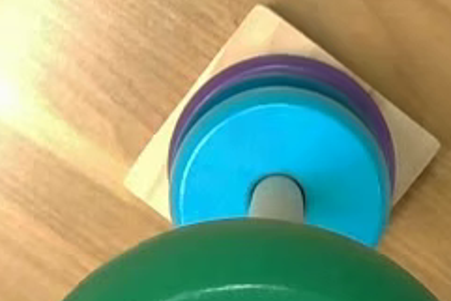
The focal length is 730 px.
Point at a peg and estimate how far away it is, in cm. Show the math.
Location: (277, 199)
Endpoints: (251, 194), (303, 201)
Size in the image = sqrt((303 - 251)^2 + (201 - 194)^2) = 52 px
Physical size: about 1.4 cm
Depth = focal length * physical size / size in the image = 730 * 1.4 / 52 = 19.7 cm
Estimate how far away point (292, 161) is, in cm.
20.9
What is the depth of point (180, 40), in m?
0.280
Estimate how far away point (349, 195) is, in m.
0.211
